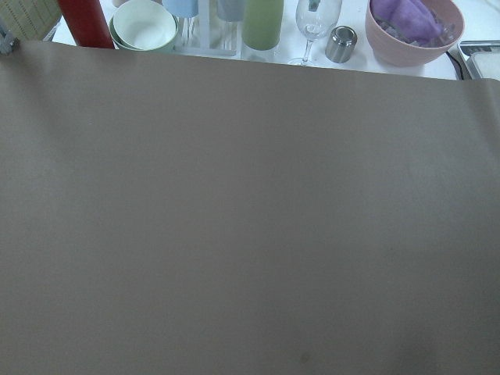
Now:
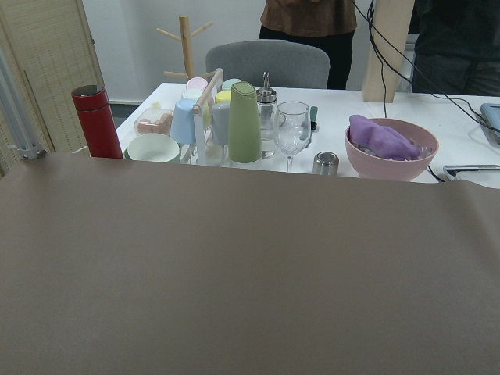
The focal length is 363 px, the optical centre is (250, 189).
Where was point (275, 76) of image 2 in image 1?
out of view
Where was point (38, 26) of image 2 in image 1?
out of view
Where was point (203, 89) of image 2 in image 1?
out of view
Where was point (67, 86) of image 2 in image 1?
out of view
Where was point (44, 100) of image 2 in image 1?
out of view
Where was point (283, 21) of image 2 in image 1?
out of view
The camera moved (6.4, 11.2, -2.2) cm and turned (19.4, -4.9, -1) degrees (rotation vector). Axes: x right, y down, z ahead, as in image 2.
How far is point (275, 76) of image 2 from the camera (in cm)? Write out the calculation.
In image 1: out of view, so can't triangulate
Depth by eye ≈ 132.1 cm
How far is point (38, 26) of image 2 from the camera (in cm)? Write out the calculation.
In image 1: out of view, so can't triangulate
Depth by eye ≈ 145.0 cm
